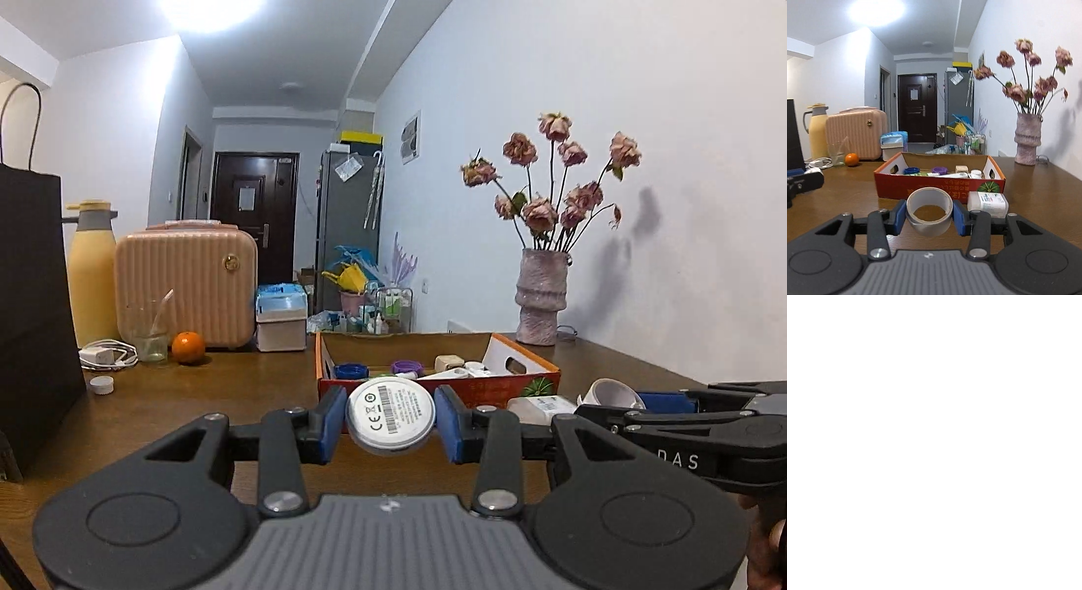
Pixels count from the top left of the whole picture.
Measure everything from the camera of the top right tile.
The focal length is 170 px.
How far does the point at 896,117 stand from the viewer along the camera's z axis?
4.838m

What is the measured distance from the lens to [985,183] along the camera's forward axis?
0.370 metres

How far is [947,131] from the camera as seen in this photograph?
130.27 inches

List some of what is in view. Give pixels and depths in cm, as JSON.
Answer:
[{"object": "white bottle", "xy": [987, 203], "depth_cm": 31.5}]

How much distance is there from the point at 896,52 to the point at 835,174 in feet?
14.785

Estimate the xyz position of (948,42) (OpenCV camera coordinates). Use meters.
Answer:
(0.355, -2.528, 3.454)

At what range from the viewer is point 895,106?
185.31 inches

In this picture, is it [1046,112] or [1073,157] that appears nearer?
[1073,157]

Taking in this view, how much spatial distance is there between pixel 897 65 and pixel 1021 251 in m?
5.349

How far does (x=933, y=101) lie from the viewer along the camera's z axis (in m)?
4.843

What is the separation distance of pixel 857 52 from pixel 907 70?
7.380 ft

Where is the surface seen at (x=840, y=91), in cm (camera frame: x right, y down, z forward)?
(-171.9, -108.3, 267.7)

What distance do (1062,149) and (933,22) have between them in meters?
3.034

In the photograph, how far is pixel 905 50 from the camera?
4.023 meters

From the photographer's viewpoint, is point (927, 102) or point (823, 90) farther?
point (927, 102)

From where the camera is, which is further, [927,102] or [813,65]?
[927,102]

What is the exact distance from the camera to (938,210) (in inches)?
14.42

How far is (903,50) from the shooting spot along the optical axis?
155.92 inches
